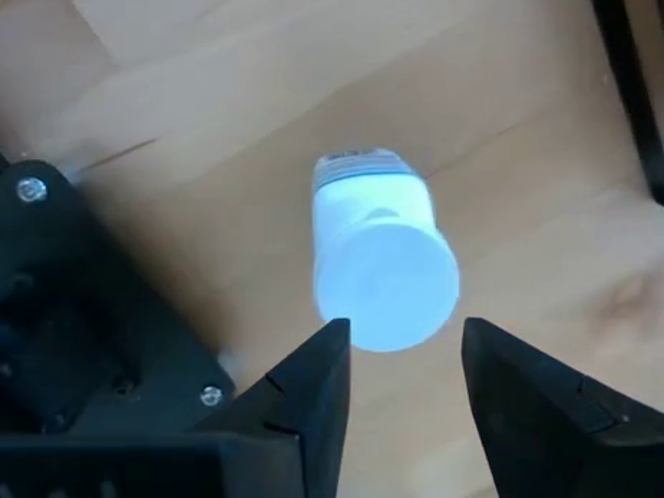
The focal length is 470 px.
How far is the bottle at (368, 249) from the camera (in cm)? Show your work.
Physical span ≈ 3.6 cm
Edges: (313, 251), (450, 248)
Span in the image = √((450 − 313)² + (251 − 248)²) = 137 px
Distance = focal length × physical span / span in the image = 470 × 3.6 / 137 = 12.4 cm
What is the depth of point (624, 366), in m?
0.26
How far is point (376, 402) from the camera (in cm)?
25.6
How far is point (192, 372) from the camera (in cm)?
20.7
